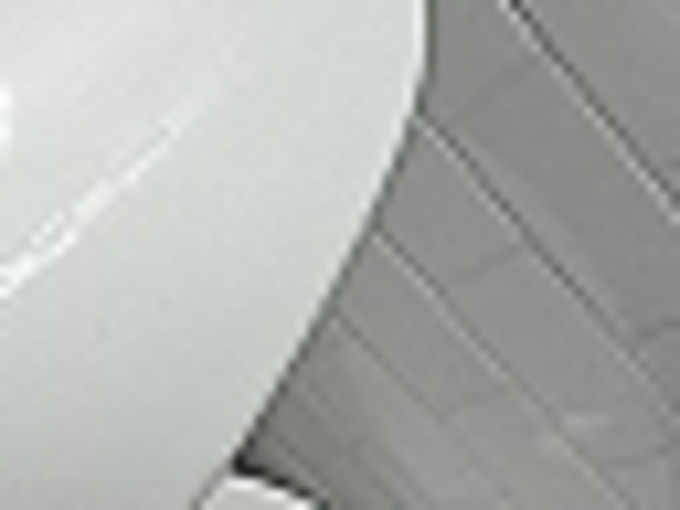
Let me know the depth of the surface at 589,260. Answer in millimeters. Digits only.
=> 465
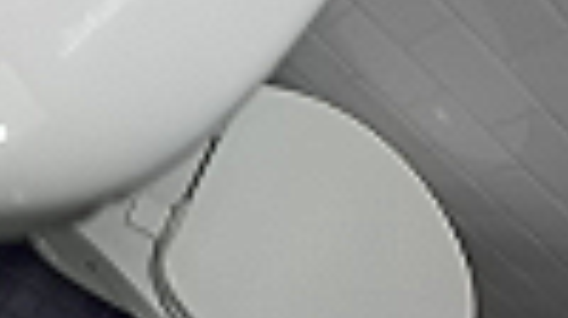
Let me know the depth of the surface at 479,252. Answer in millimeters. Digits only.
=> 847
